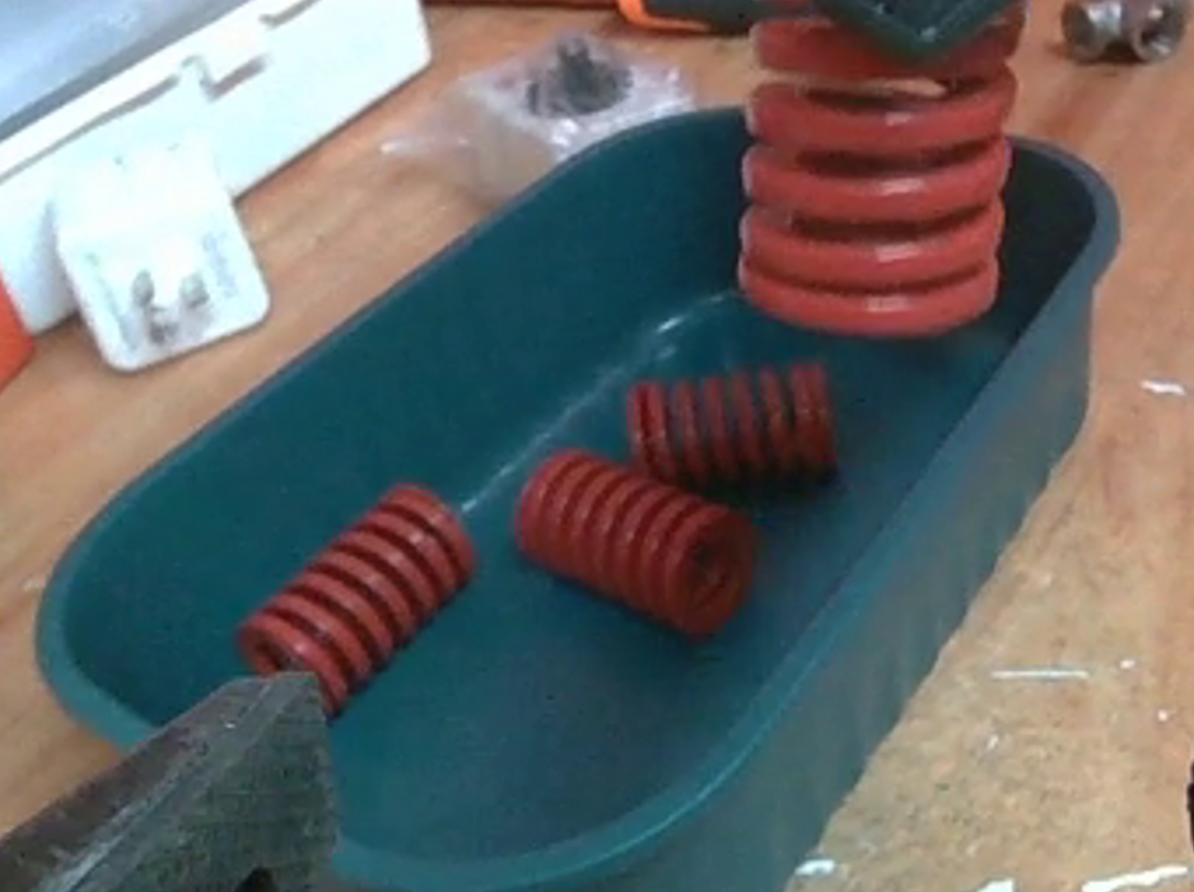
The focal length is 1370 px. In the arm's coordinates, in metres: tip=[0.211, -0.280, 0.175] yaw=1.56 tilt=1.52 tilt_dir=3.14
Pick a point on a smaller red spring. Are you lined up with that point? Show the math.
Smaller red spring: pixel (400, 561)
Going straight down, the gripper lands: below the image
Error right in the image ≈ -0.108 m
Error up in the image ≈ 0.178 m
Image right, in the arm's axes = (cos(yaw), sin(yaw)) = (cos(1.56), sin(1.56)) = (0.011, 1.000)
Image up, in the arm's axes = (-sin(yaw), cos(yaw)) = (-1.000, 0.011)
Move = error right · image right + error up · image up = -0.108 · (0.011, 1.000) + 0.178 · (-1.000, 0.011) = (-0.179, -0.106) m
Goal = tip + move = (0.211, -0.280) + (-0.179, -0.106) = (0.032, -0.386) m
Length of the move = √((-0.179)² + (-0.106)²) = 0.208 m
Lined up (within 0.02 m)? 0.208 ≥ 0.02, so no
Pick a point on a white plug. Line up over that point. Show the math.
White plug: pixel (152, 246)
Going straight down, the gripper lands: below the image
Error right in the image ≈ -0.221 m
Error up in the image ≈ 0.326 m
Image right, in the arm's axes = (cos(yaw), sin(yaw)) = (cos(1.56), sin(1.56)) = (0.011, 1.000)
Image up, in the arm's axes = (-sin(yaw), cos(yaw)) = (-1.000, 0.011)
Move = error right · image right + error up · image up = -0.221 · (0.011, 1.000) + 0.326 · (-1.000, 0.011) = (-0.328, -0.217) m
Goal = tip + move = (0.211, -0.280) + (-0.328, -0.217) = (-0.117, -0.497) m
Length of the move = √((-0.328)² + (-0.217)²) = 0.393 m
Lined up already (within 0.02 m)? 0.393 ≥ 0.02, so no
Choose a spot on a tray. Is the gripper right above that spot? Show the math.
Tray: pixel (519, 743)
Going straight down, the gripper lands: below the image
Error right in the image ≈ -0.081 m
Error up in the image ≈ 0.142 m
Image right, in the arm's axes = (cos(yaw), sin(yaw)) = (cos(1.56), sin(1.56)) = (0.011, 1.000)
Image up, in the arm's axes = (-sin(yaw), cos(yaw)) = (-1.000, 0.011)
Move = error right · image right + error up · image up = -0.081 · (0.011, 1.000) + 0.142 · (-1.000, 0.011) = (-0.143, -0.079) m
Goal = tip + move = (0.211, -0.280) + (-0.143, -0.079) = (0.068, -0.359) m
Length of the move = √((-0.143)² + (-0.079)²) = 0.163 m
Lined up (within 0.02 m)? 0.163 ≥ 0.02, so no
